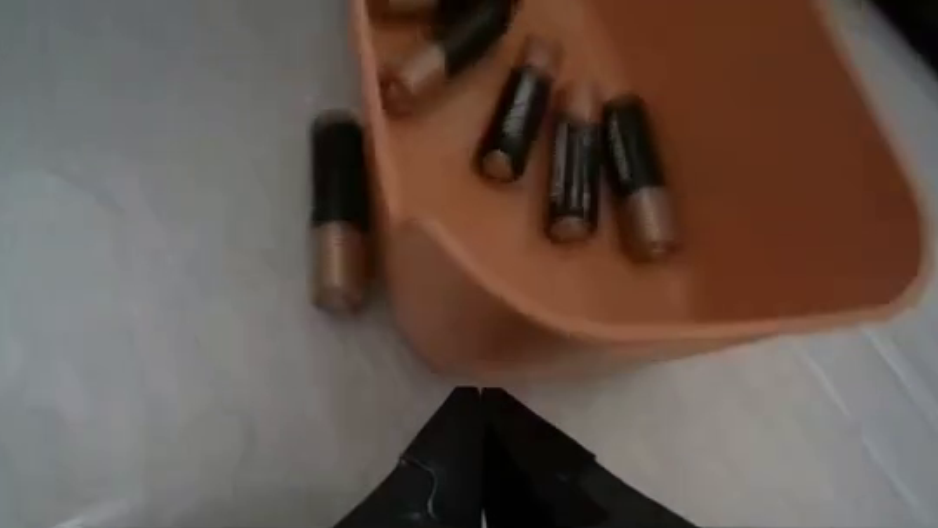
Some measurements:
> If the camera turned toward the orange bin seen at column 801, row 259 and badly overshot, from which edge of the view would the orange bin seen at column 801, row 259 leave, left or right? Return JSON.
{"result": "left"}
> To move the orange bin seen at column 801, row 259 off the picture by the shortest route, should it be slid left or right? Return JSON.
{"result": "right"}
